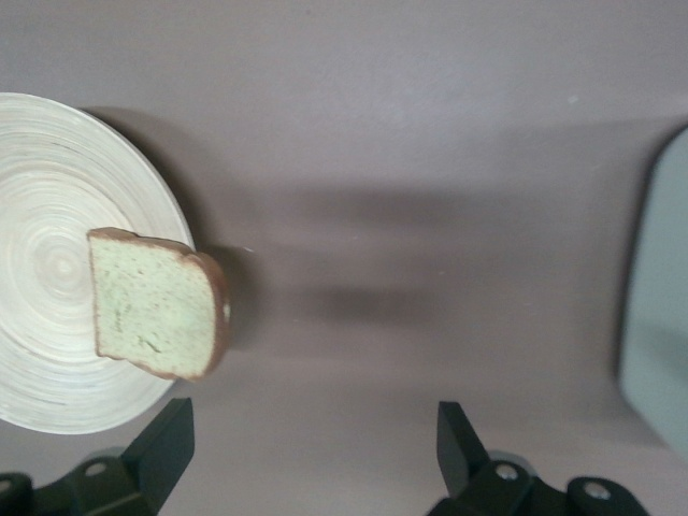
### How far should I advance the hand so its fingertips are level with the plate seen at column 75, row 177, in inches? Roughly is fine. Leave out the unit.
9

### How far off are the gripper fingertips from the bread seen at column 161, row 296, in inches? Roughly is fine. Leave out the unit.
9

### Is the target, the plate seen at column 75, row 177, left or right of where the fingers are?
left

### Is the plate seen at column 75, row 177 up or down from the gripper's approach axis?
up

